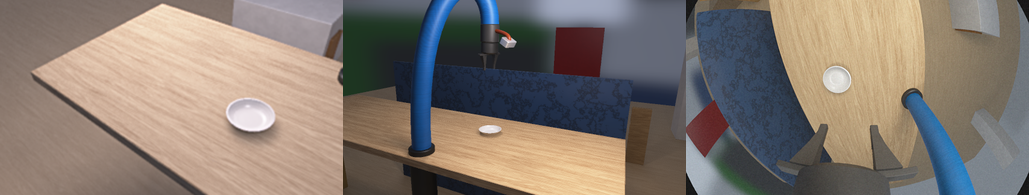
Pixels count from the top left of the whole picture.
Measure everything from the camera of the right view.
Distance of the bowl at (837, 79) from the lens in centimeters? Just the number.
39.8
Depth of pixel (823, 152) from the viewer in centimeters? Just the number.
119.2
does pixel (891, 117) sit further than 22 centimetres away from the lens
yes
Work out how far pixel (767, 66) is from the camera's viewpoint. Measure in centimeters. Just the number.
58.7
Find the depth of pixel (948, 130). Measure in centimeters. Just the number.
167.8
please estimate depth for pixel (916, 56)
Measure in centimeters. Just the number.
35.2
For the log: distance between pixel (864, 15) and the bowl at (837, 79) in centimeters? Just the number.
23.3
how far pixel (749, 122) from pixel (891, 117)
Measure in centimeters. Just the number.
71.1
